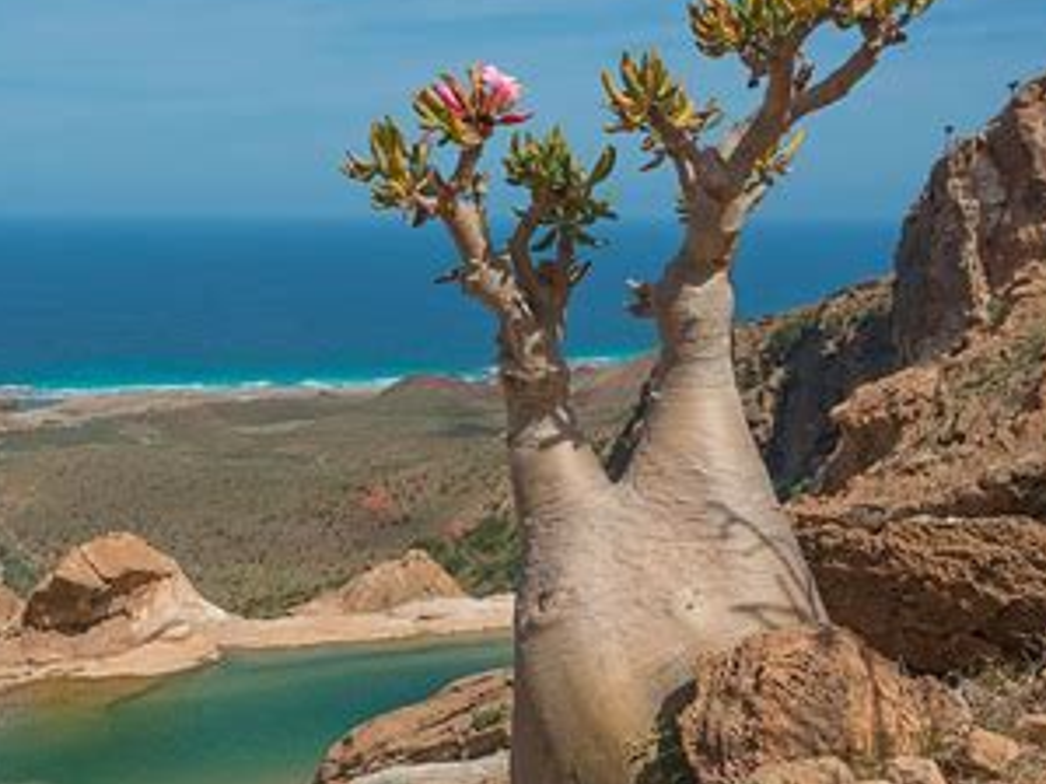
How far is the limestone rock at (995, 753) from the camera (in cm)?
487.5
